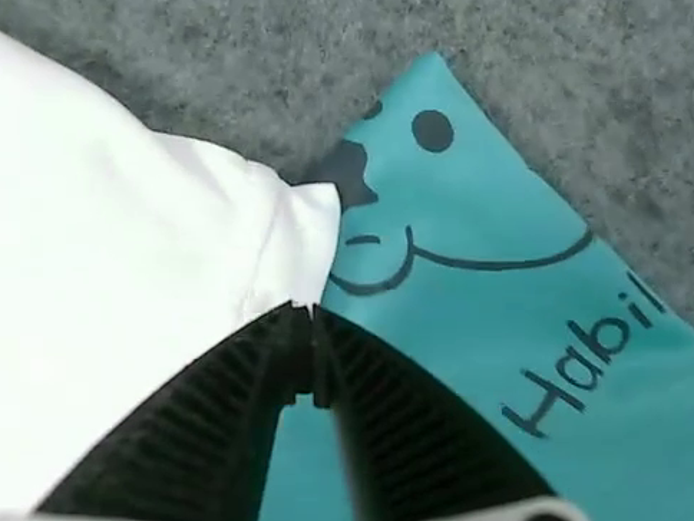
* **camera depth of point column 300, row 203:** 154 mm.
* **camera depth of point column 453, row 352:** 174 mm.
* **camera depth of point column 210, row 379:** 109 mm.
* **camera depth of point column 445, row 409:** 103 mm.
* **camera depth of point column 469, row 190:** 164 mm.
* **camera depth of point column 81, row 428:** 152 mm.
